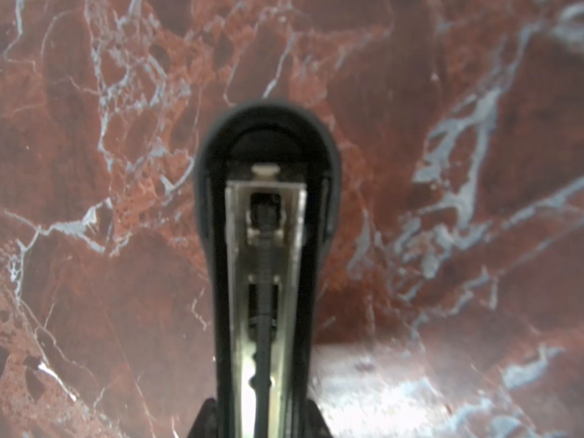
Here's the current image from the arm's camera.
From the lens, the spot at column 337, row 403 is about 115 mm away.
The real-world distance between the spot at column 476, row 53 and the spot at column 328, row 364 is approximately 102 mm.
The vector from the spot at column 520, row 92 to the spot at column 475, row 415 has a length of 94 mm.
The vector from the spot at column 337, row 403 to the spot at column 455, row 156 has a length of 89 mm.
